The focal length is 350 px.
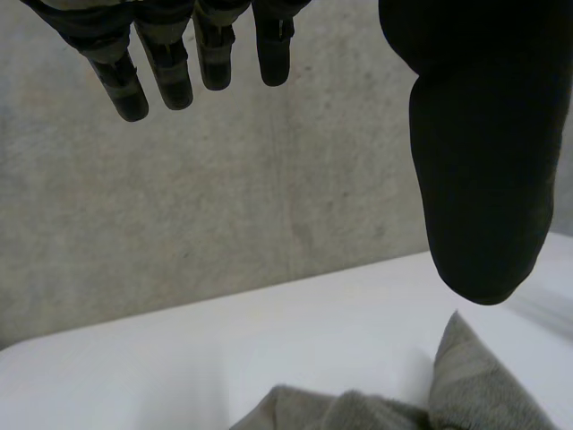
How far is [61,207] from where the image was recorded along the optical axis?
24.13 inches

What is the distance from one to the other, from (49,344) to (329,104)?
68.2cm

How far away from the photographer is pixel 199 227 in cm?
68.5

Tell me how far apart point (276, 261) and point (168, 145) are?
312 mm

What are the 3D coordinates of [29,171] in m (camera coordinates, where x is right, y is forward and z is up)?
(-0.435, 0.588, 0.078)

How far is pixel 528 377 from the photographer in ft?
1.392

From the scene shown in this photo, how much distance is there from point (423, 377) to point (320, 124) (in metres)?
0.484

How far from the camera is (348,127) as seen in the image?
28.47 inches

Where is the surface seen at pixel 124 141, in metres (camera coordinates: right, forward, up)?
(-0.287, 0.619, 0.134)

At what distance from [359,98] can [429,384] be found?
53.4cm

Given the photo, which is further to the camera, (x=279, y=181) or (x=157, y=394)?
(x=279, y=181)

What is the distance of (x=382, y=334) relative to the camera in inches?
20.89

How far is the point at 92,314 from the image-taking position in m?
0.663

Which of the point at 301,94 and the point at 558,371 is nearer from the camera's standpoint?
the point at 558,371

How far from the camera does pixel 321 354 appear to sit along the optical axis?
507 mm

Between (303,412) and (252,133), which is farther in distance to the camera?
(252,133)

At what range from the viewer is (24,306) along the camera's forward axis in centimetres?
62.9

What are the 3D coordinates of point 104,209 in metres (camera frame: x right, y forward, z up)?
(-0.331, 0.633, 0.016)

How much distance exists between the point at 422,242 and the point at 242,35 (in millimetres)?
591

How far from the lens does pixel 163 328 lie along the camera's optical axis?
629 millimetres

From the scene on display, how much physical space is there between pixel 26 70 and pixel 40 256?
0.312 metres
